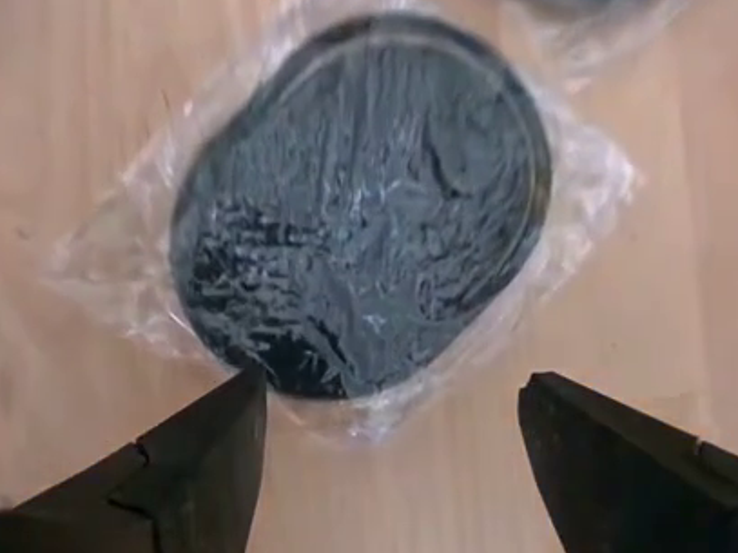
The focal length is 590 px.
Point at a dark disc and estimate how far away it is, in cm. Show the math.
Location: (361, 203)
Edges: (218, 356), (504, 62)
Apparent size = √((504 - 218)² + (356 - 62)²) = 410 px
Physical size ≈ 9.9 cm
Depth = focal length × physical size / apparent size = 590 × 9.9 / 410 = 14.2 cm
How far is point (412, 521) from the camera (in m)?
0.14
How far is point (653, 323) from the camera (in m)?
0.15
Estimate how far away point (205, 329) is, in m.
0.14
